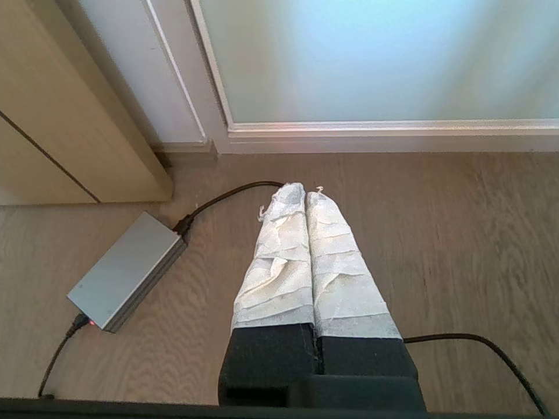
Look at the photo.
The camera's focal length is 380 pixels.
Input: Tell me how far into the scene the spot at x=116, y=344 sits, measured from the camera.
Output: Depth: 67.7 cm.
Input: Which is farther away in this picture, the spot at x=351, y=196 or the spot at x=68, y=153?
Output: The spot at x=351, y=196 is further.
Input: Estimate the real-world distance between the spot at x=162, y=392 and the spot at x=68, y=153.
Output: That's roughly 43.3 cm.
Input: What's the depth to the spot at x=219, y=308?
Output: Roughly 69.9 cm from the viewpoint.
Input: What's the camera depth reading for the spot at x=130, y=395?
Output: Maybe 64.0 cm.
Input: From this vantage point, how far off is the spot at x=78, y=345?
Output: Close to 68.2 cm.
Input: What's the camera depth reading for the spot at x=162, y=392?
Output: The depth is 64.1 cm.
